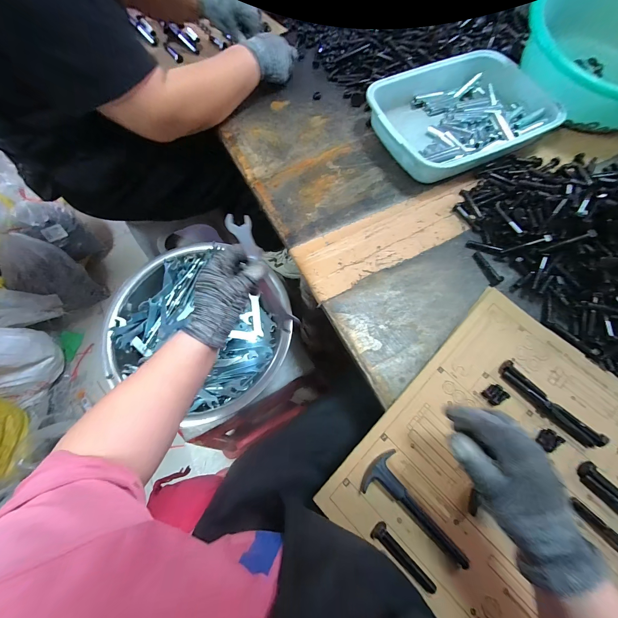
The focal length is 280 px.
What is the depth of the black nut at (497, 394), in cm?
35.7
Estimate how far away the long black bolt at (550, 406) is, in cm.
35.1
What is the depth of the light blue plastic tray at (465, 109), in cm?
53.9
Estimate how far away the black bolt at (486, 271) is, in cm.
43.5
